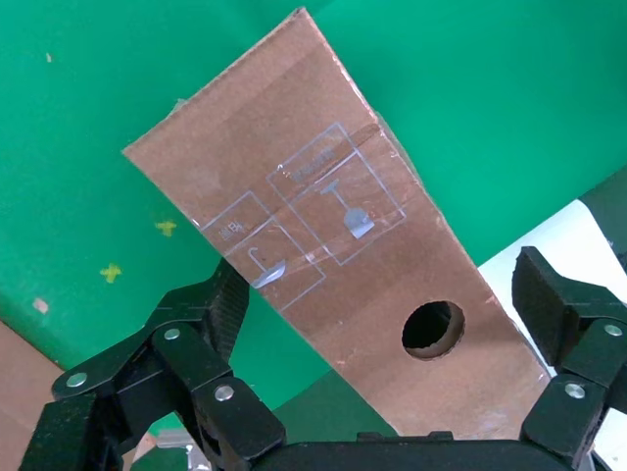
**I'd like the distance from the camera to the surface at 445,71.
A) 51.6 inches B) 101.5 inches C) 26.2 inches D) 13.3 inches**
D

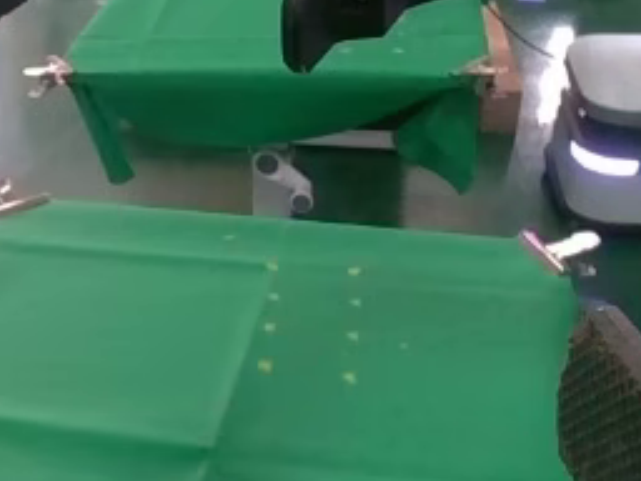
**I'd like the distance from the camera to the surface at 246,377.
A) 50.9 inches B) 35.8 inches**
B

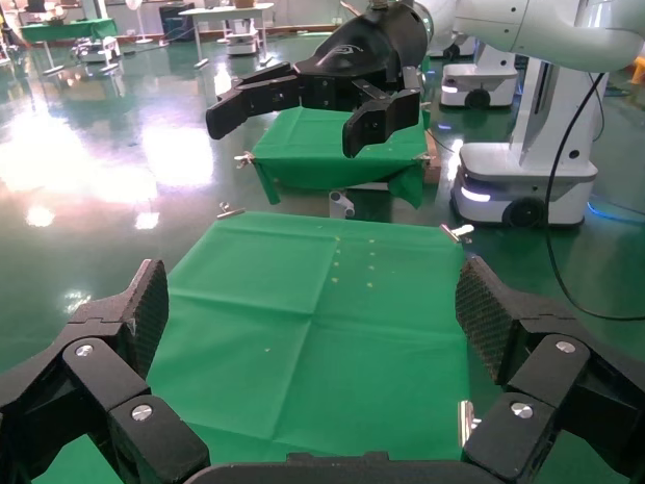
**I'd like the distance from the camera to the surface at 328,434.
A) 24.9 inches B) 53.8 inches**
A

